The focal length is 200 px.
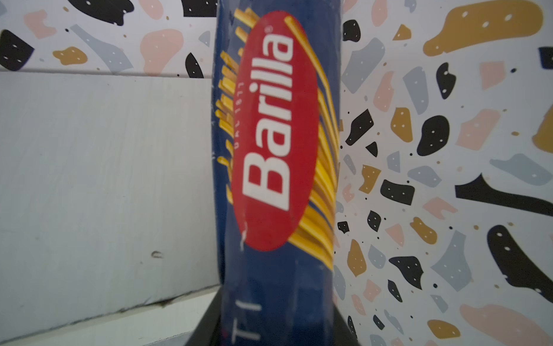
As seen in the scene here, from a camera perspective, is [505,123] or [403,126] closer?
[505,123]

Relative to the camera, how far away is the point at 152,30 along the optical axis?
24.9 cm

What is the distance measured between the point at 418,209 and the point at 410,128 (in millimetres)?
92

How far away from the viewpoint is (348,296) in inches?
15.21

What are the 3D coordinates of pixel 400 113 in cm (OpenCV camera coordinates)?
(15.0, -6.7, 24.5)

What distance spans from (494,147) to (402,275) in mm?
181

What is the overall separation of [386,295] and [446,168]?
7.90 inches

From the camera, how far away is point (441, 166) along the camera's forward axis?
218 millimetres

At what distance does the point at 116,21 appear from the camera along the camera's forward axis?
231 mm

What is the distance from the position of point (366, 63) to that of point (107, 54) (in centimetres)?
33.9

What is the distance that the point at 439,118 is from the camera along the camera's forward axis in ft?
0.69

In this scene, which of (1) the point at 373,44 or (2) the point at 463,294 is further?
(1) the point at 373,44

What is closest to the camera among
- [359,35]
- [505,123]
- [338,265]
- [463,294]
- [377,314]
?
[505,123]

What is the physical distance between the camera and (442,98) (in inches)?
8.13

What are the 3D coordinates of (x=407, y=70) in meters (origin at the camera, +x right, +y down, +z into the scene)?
(0.148, -0.109, 0.229)

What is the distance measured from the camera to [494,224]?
0.618ft

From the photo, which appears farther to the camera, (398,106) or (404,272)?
(404,272)

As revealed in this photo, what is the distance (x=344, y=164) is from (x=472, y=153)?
16.4 cm

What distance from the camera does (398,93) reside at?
0.24 m

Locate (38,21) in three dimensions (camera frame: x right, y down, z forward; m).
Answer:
(-0.257, -0.153, 0.207)

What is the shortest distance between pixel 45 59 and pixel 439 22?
0.44 m

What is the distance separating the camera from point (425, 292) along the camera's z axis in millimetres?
253

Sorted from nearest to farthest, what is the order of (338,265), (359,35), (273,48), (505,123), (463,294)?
(273,48) < (505,123) < (463,294) < (359,35) < (338,265)
